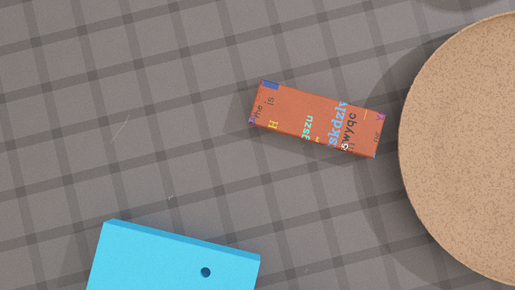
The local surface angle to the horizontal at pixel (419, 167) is 19 degrees.
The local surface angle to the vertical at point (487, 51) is 74 degrees.
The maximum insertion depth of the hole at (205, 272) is 1cm.
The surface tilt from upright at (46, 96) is 90 degrees.
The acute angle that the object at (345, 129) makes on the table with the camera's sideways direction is 16 degrees.
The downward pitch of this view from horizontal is 87 degrees.
